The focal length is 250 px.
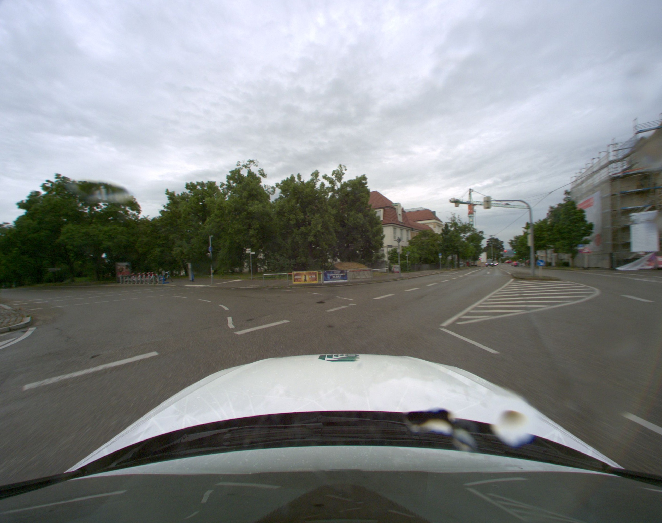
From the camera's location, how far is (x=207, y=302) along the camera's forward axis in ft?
35.9

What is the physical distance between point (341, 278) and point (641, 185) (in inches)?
1565

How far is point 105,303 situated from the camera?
11.6 metres

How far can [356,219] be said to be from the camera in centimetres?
2918

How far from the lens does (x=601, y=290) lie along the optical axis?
10.4 meters

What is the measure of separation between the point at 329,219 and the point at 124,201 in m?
28.3

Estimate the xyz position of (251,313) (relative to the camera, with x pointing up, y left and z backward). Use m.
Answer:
(-1.68, 2.66, -7.83)

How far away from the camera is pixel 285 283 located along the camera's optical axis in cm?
1981

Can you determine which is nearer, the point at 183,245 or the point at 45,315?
the point at 45,315

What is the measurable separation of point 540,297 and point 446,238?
36.2m

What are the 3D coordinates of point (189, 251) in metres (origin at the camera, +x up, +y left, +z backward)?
(1.01, 17.45, -29.61)

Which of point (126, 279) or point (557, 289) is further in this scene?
point (126, 279)

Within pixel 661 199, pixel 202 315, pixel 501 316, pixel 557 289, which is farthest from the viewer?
pixel 661 199

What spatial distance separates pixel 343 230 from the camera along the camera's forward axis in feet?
100

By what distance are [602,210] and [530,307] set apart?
1579 inches

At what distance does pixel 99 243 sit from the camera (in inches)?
1230

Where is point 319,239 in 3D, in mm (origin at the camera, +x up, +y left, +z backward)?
(1979, 1607, -24202)

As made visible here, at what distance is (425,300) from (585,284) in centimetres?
1071

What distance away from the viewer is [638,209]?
30.4 metres

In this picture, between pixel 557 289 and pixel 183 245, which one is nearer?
pixel 557 289

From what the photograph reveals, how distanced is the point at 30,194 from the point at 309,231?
1311 inches

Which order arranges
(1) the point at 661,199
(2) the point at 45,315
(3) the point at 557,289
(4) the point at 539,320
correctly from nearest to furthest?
(4) the point at 539,320
(2) the point at 45,315
(3) the point at 557,289
(1) the point at 661,199

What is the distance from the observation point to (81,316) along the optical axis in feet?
27.5
